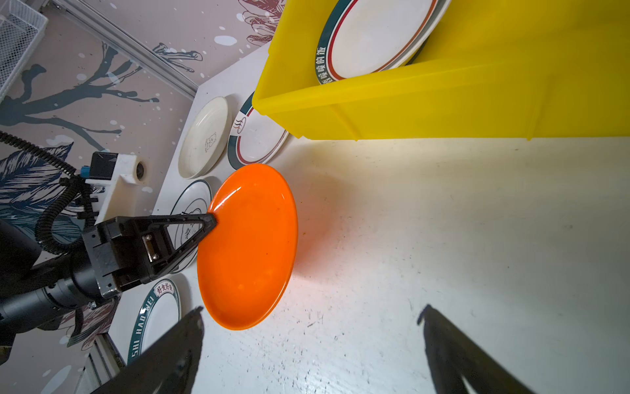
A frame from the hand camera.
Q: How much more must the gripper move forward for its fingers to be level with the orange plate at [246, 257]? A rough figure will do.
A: 12 cm
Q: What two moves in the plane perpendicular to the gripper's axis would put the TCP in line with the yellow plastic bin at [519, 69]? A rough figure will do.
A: Right 11 cm; up 9 cm
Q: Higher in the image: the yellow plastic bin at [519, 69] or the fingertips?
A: The yellow plastic bin at [519, 69]
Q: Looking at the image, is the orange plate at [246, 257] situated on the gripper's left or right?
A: Left
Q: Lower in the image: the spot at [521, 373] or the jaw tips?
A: The spot at [521, 373]
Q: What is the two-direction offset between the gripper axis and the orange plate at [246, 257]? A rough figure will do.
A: Left 7 cm; down 8 cm
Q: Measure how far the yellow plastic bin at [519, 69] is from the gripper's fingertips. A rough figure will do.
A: 15 cm
